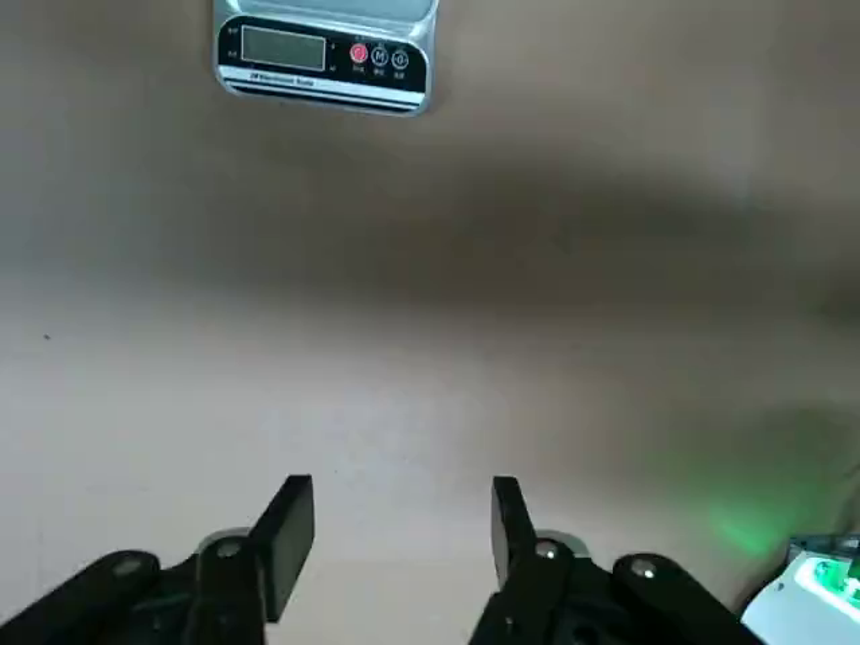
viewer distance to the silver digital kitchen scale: 36.4 cm
